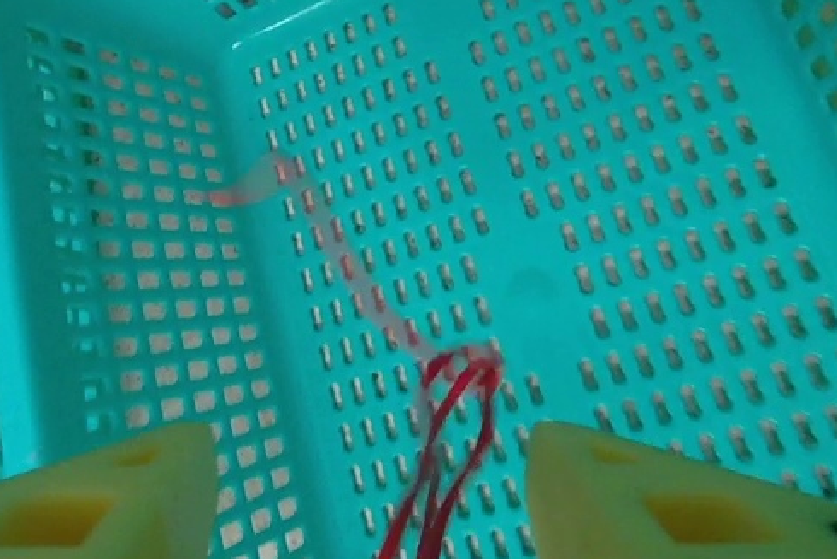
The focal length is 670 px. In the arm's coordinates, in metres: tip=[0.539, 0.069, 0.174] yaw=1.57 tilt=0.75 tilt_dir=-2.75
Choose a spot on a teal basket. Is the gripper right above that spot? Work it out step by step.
Teal basket: at (569, 41)
Spot straight below the gripper: (516, 397)
Offset right in the picture: about 0.027 m
Offset up in the picture: about 0.123 m
Picture right, in the arm's axes = (cos(yaw), sin(yaw)) = (cos(1.57), sin(1.57)) = (0.001, 1.000)
Picture up, in the arm's axes = (-sin(yaw), cos(yaw)) = (-1.000, 0.001)
Move = offset right * picture right + offset up * picture up = 0.027 * (0.001, 1.000) + 0.123 * (-1.000, 0.001) = (-0.123, 0.027) m
Target = tip + move = (0.539, 0.069) + (-0.123, 0.027) = (0.416, 0.096) m
Length of the move = sqrt((-0.123)^2 + 0.027^2) = 0.126 m
Lined up (within 0.02 m)? 0.126 >= 0.02, so no
